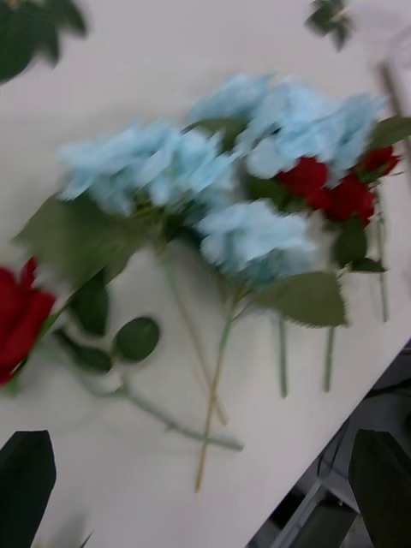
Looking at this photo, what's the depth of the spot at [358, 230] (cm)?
46.5 cm
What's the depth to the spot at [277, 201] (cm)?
40.5 cm
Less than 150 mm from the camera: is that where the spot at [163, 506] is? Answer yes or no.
no
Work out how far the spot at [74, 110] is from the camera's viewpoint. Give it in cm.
31.5 cm
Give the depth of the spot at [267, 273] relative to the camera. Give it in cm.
35.6 cm
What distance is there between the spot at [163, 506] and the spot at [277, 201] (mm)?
344 mm
